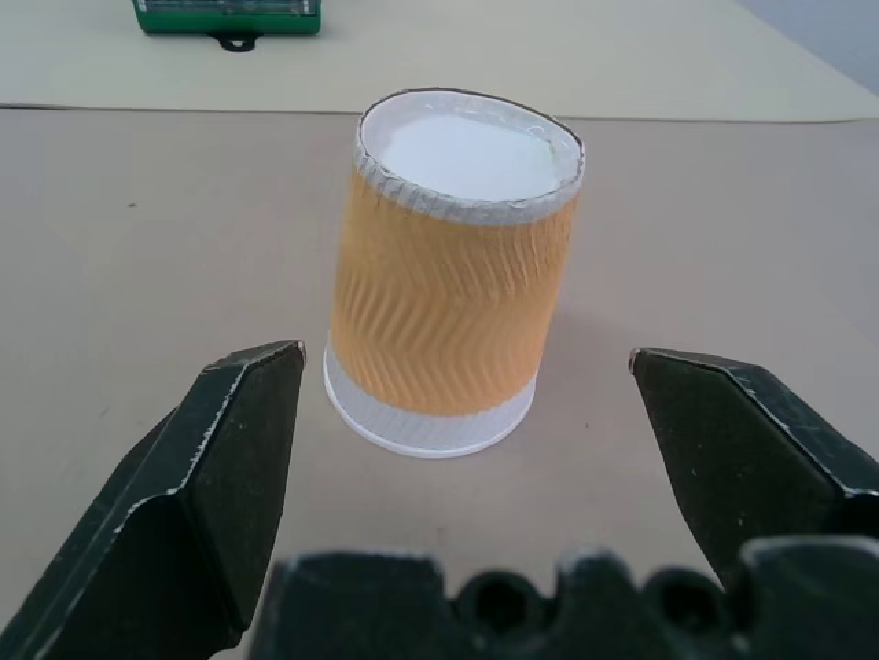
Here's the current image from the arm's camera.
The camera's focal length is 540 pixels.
Input: what length is the cup
Output: 11.4 centimeters
Input: What's the cup's width?
Output: 6.7 centimeters
